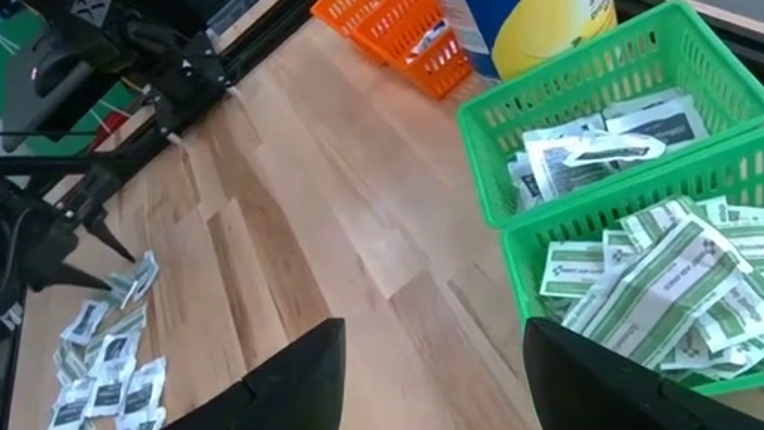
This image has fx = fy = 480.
If something is placed just left of the green-and-white strip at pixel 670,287 in the picture, is it on the side of the green-and-white strip that faces the packet at pixel 146,381? Answer in JSON. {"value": "yes"}
If this photo were flipped left-to-right, would the green-and-white strip be to the right or left of the packet at pixel 146,381? Answer in JSON. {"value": "left"}
Viewed upside down, would the green-and-white strip look higher in the photo than the packet at pixel 146,381? Answer in JSON. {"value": "no"}
Once the picture is rotated 180 degrees, which would have the larger top-origin y pixel value, the green-and-white strip or the packet at pixel 146,381? Answer in JSON. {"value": "the green-and-white strip"}
